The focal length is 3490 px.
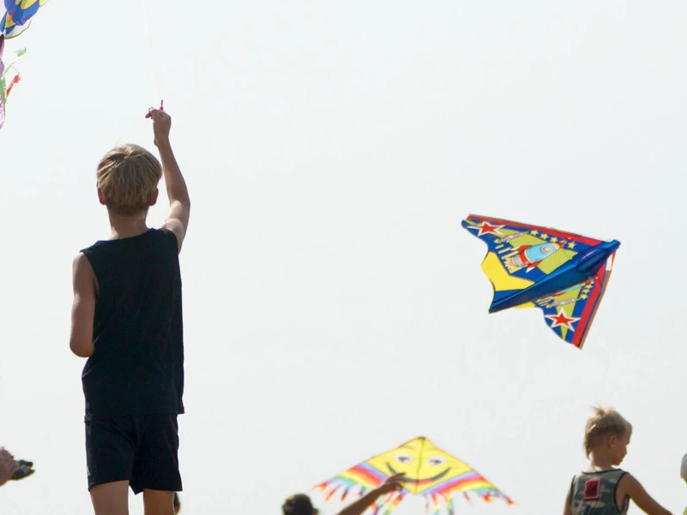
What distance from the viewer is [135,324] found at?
13.5 metres

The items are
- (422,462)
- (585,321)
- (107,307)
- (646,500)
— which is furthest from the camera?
(422,462)

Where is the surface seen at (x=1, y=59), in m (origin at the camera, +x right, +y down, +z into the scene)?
(-1.74, -1.01, 17.77)

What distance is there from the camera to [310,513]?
2108 cm

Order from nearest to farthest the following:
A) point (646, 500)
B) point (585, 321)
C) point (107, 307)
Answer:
point (107, 307)
point (646, 500)
point (585, 321)

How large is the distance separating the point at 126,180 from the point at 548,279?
9982mm

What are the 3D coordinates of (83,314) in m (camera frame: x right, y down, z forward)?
(-0.99, 0.22, 13.40)

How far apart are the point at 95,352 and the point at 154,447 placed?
0.45 metres

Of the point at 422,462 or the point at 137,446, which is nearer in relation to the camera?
the point at 137,446

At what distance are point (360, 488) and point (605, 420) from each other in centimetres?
877

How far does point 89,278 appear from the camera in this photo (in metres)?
13.5

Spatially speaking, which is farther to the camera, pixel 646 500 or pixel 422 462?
pixel 422 462

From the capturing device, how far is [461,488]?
1049 inches

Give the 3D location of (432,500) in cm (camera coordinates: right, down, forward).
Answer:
(68, 184, 2647)

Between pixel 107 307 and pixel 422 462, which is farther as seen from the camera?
pixel 422 462

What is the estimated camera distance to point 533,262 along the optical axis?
23749 millimetres

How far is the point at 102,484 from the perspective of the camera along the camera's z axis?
13474 millimetres

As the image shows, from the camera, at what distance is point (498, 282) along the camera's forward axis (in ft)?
77.9

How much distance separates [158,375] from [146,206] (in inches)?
28.1

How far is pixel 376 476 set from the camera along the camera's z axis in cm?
2731

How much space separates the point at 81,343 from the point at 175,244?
2.27 feet

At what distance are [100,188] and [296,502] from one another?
291 inches

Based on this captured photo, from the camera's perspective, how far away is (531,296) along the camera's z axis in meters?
23.5
